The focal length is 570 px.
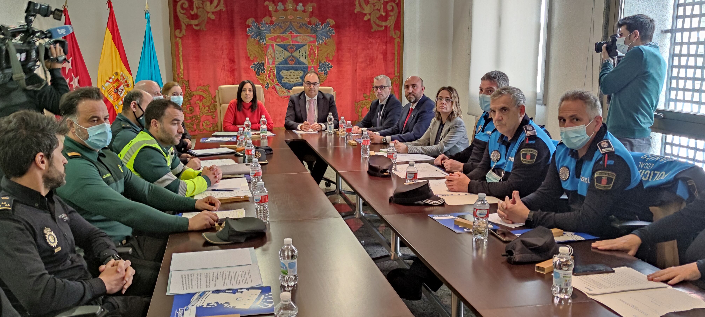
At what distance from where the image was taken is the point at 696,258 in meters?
2.21

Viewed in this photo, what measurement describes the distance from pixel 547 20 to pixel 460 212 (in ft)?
12.0

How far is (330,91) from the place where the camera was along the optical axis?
21.8ft

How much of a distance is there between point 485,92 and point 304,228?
214cm

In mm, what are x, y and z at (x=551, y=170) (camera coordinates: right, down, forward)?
(951, 56, 2713)

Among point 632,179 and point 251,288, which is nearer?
point 251,288

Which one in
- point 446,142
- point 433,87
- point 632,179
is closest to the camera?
point 632,179

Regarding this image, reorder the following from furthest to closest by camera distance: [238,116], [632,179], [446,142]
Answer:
[238,116] → [446,142] → [632,179]

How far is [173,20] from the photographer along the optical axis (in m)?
7.23

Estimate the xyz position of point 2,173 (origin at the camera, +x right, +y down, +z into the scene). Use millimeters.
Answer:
(-1579, 68, 2550)

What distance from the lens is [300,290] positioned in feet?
5.66

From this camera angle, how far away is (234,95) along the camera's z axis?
637cm

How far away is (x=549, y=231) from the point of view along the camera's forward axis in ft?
6.60

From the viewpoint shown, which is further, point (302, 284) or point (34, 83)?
point (34, 83)

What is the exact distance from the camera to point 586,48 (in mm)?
4882

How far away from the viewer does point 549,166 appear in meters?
2.85

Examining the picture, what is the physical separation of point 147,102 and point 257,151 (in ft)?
2.80

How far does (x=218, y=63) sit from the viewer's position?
7.48 metres

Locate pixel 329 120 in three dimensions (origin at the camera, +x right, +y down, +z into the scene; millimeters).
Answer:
(-236, -389, 5821)

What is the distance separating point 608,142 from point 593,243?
502 millimetres

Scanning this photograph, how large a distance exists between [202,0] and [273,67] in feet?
3.99

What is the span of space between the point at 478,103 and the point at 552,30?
1.80 m

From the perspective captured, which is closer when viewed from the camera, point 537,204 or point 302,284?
point 302,284
